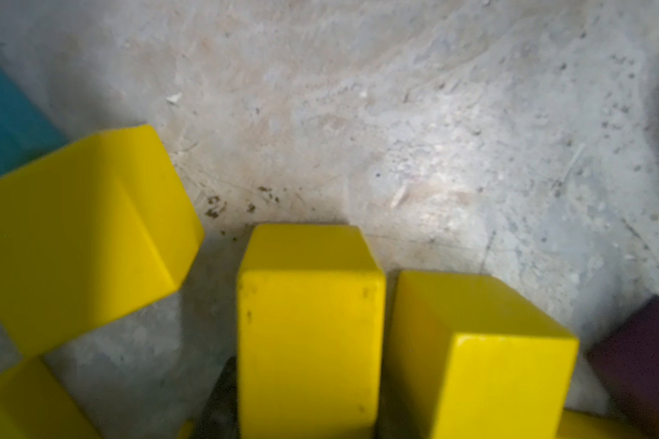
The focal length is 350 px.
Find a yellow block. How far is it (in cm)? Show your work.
Pixel: (311, 314)
Edge pixels: (237, 349), (381, 349)
Size in the image = 381 - 237 = 144 px
Actual size ≈ 2.8 cm
Distance = focal length · actual size / size in the image = 350 · 2.8 / 144 = 6.8 cm
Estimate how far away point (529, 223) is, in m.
0.099
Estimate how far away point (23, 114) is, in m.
0.074
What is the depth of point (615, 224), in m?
0.102
